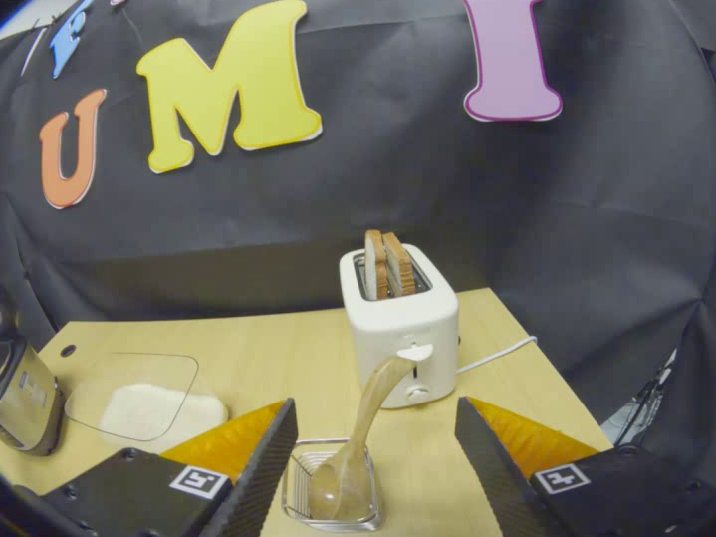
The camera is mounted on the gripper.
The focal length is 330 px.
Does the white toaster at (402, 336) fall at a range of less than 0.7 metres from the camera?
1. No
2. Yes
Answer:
2.
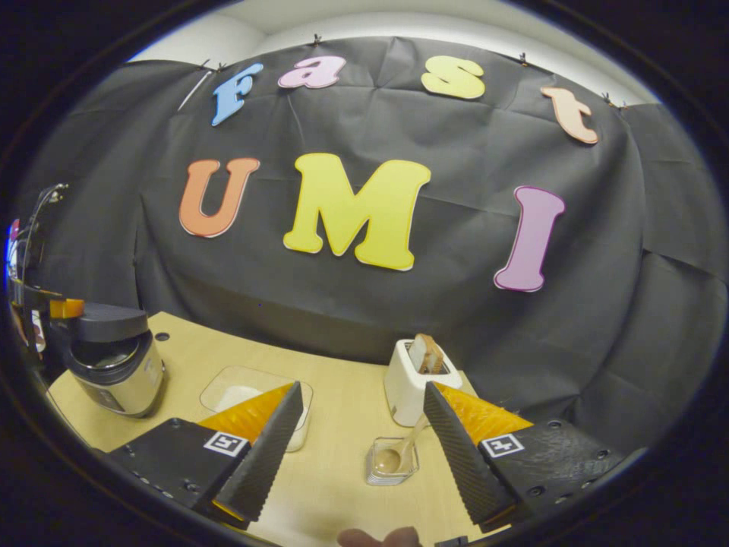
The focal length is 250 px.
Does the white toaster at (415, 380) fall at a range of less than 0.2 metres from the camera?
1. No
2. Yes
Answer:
1.
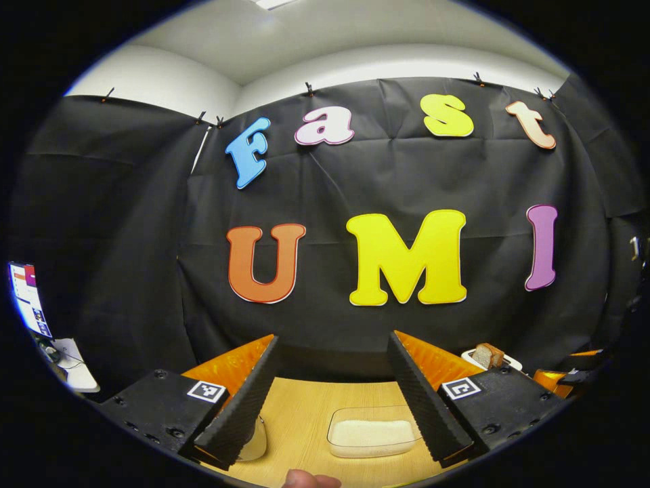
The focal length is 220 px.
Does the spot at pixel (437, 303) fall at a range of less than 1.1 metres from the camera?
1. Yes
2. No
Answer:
1.
